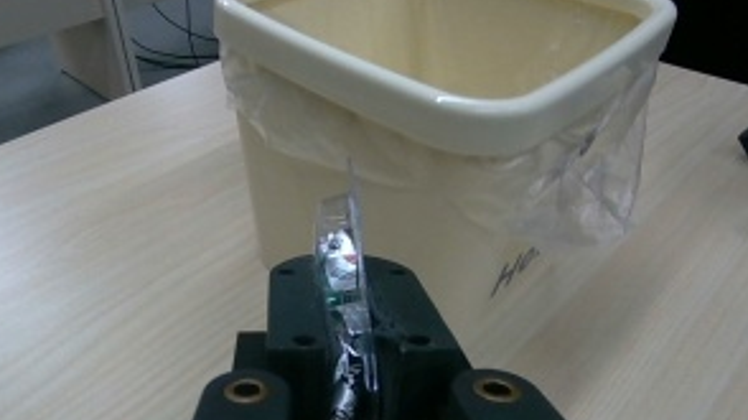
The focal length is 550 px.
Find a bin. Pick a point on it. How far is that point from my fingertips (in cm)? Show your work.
Where the fingertips would meet: pixel (342, 304), depth ≈ 11.4 cm
Bin: pixel (436, 120), depth ≈ 17.9 cm
Ahead = object depth - fingertip depth = 17.9 - 11.4 = 6.5 cm
Right of the fingertips ≈ 3.6 cm
Down from the fingertips ≈ -5.5 cm
Total distance = √(ahead² + right² + down²) = √(6.5² + 3.6² + (-5.5)²) = 9.2 cm
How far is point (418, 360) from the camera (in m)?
0.077
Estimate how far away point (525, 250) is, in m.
0.263
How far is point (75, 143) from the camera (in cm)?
45.5
